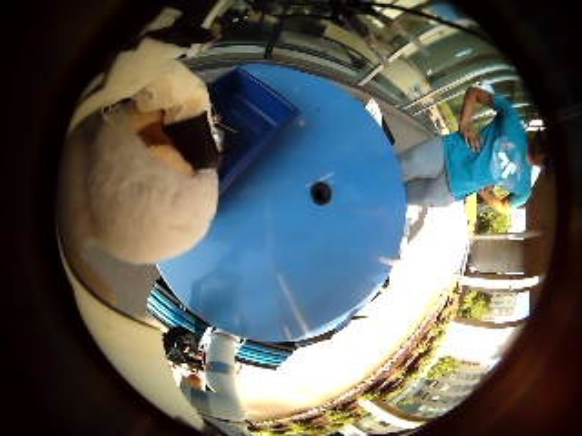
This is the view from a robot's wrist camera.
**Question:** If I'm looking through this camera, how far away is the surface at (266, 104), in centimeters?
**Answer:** 32.9cm.

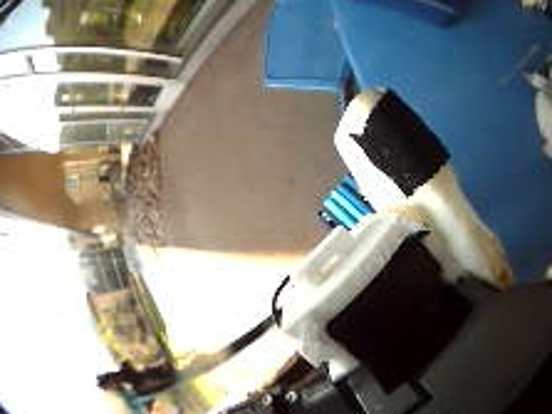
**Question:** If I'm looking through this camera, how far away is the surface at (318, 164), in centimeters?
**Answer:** 118.0cm.

